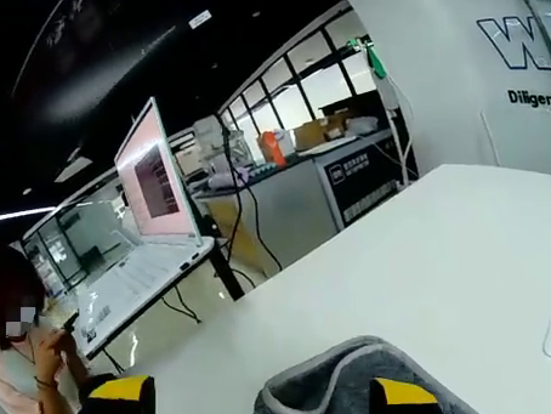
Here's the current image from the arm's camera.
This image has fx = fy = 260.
pixel (410, 170) distance to camera (metres) = 2.2
camera range to pixel (350, 55) (metres) = 2.9
pixel (391, 68) camera range (metres) = 2.0
pixel (205, 357)–pixel (256, 71) distance (metres) = 4.9
